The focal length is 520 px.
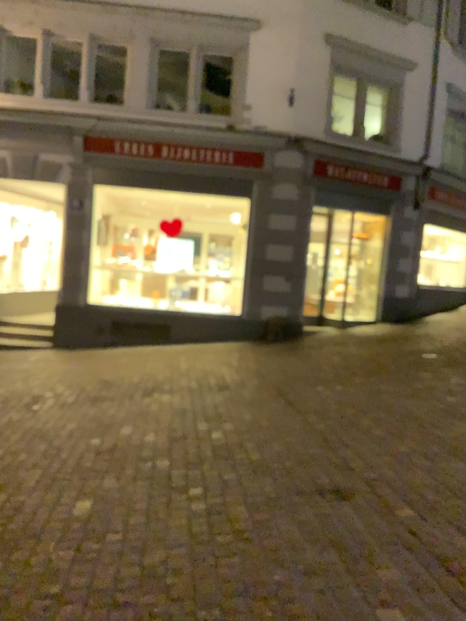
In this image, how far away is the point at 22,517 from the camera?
9.17ft

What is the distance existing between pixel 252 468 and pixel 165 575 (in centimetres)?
123

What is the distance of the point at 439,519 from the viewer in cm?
261

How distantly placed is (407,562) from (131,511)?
4.66 ft

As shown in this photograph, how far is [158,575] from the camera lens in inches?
86.7

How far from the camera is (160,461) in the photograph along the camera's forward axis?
3572 millimetres

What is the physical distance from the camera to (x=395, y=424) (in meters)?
4.17

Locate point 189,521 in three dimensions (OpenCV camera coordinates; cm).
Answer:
(-22, 111, 267)

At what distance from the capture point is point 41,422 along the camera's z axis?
15.3 feet

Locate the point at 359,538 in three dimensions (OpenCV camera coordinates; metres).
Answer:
(0.59, 1.10, 2.44)

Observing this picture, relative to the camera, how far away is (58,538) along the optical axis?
2543 mm

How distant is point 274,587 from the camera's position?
208 centimetres

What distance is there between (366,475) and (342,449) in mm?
475

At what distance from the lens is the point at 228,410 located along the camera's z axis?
190 inches

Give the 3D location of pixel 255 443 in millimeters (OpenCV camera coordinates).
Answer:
(167, 1031, 3834)
